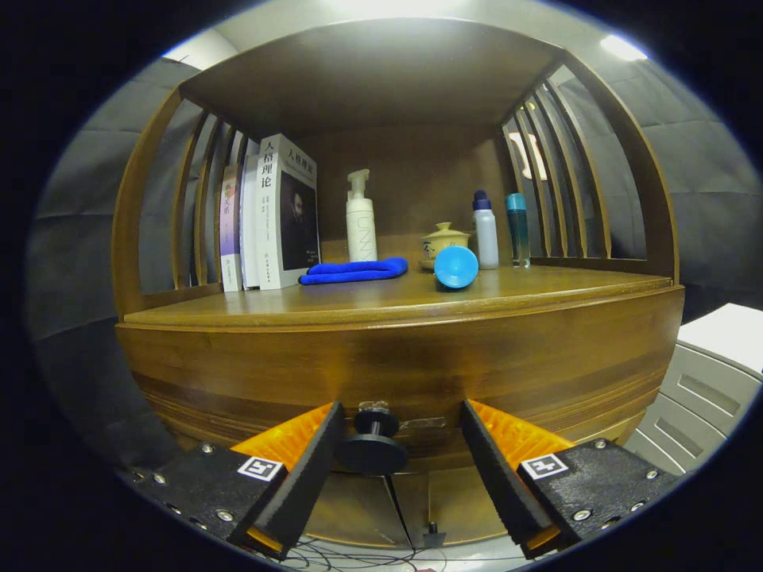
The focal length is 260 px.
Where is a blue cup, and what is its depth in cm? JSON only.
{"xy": [455, 266], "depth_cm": 17.7}
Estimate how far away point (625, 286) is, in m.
0.135
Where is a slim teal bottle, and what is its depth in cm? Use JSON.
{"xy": [517, 229], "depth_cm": 38.6}
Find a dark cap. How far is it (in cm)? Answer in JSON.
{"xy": [482, 202], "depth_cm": 36.0}
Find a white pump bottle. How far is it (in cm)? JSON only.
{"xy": [360, 218], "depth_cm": 38.0}
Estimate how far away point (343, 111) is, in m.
0.361
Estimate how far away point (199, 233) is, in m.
0.286
